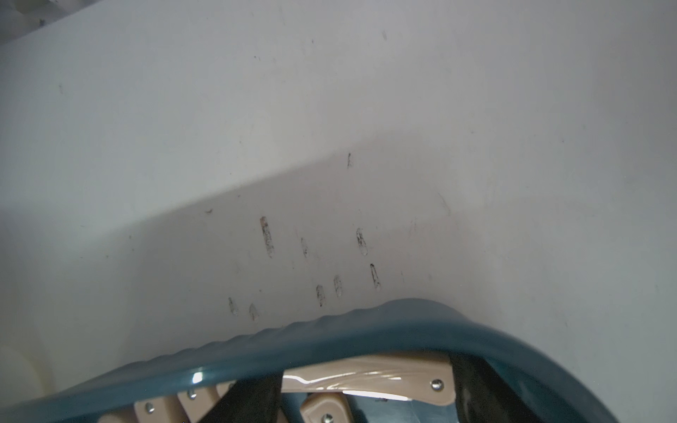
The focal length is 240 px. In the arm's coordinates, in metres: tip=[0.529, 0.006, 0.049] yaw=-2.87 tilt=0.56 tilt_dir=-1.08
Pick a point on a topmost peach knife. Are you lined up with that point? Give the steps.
Topmost peach knife: at (366, 380)
Going straight down, the gripper lands at: (363, 327)
Gap right in the picture ≈ 0.001 m
Gap up in the picture ≈ -0.017 m
Picture right, in the arm's axes = (cos(yaw), sin(yaw)) = (cos(-2.87), sin(-2.87)) = (-0.963, -0.268)
Picture up, in the arm's axes = (-sin(yaw), cos(yaw)) = (0.268, -0.963)
Move = gap right · picture right + gap up · picture up = 0.001 · (-0.963, -0.268) + (-0.017) · (0.268, -0.963) = (-0.006, 0.016) m
Goal = tip + move = (0.529, 0.006) + (-0.006, 0.016) = (0.523, 0.022) m
Distance to move = √((-0.006)² + 0.016²) = 0.017 m
Lined up (within 0.02 m)? 0.017 < 0.02, so yes
